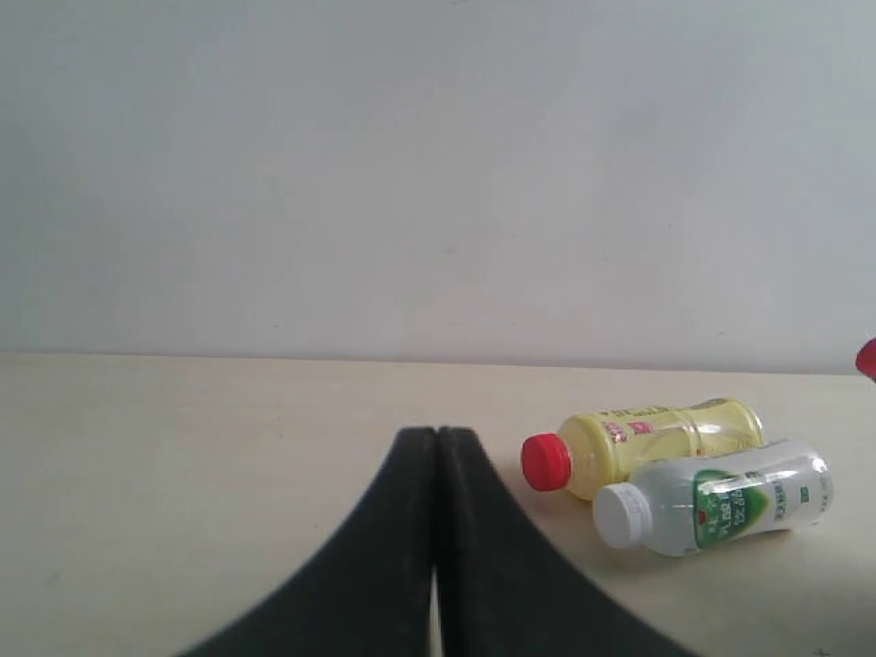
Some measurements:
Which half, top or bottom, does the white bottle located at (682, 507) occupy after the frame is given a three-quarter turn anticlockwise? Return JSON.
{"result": "bottom"}
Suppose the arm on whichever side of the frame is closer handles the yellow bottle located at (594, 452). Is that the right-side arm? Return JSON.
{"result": "yes"}
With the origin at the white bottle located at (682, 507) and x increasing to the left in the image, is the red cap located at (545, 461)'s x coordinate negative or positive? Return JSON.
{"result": "positive"}
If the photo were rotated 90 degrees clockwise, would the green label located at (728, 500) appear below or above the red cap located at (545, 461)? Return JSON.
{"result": "below"}
